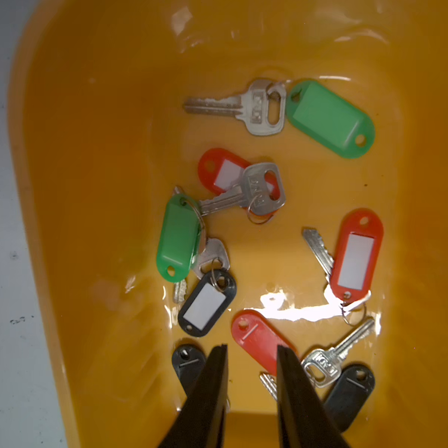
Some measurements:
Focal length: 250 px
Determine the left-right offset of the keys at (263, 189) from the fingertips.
Best guess: 0.7 centimetres right.
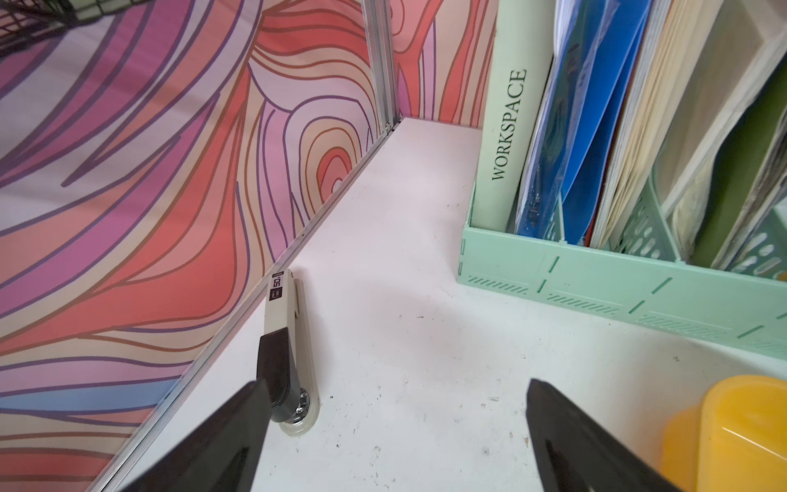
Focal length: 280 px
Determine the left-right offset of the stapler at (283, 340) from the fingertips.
Best guess: 9.8 centimetres left.
